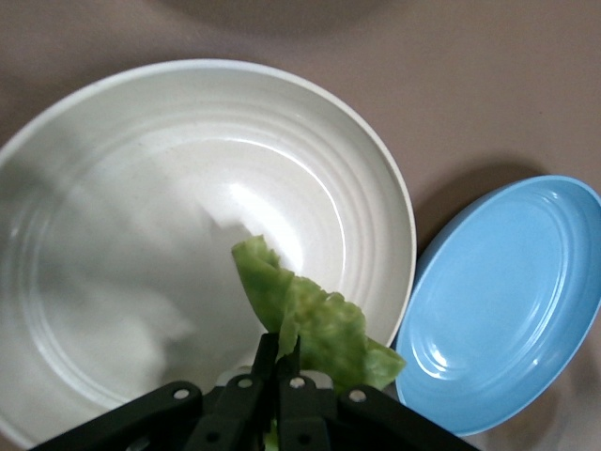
- Which of pixel column 378, row 309 and pixel column 171, row 281 is at the greater distance from the camera? Answer in a sentence.
- Measured from the camera, the farther of pixel column 378, row 309 and pixel column 171, row 281 is pixel column 378, row 309.
- Which of pixel column 425, row 160 and pixel column 114, row 421 is at the greater distance from the camera? Answer in a sentence.
- Measured from the camera, the farther of pixel column 425, row 160 and pixel column 114, row 421 is pixel column 425, row 160.
- Which of pixel column 423, row 414 and pixel column 251, row 330 is at the greater distance from the camera? Answer in a sentence.
- Measured from the camera, the farther of pixel column 423, row 414 and pixel column 251, row 330 is pixel column 423, row 414.
- Give me the range from the camera to pixel column 480, row 98. Answer in a sentence.
- Pixel column 480, row 98 sits 214 mm from the camera.
- Determine the distance from pixel column 171, row 281 to pixel column 425, row 160. Answer in a sentence.
- Pixel column 425, row 160 lies at a distance from pixel column 171, row 281 of about 154 mm.
- What's the as-the-crow-flies distance from pixel column 423, row 414 to pixel column 378, row 309? Answer in a sentence.
- The distance separating pixel column 423, row 414 and pixel column 378, row 309 is roughly 108 mm.
